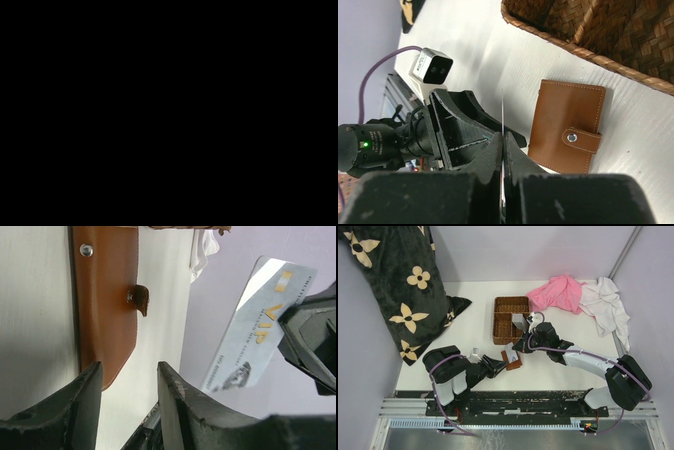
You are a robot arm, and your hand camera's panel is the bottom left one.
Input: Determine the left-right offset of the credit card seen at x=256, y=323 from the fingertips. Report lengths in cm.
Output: I'd say 7.4 cm to the right.
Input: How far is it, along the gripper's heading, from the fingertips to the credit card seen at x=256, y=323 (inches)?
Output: 0.6 in.
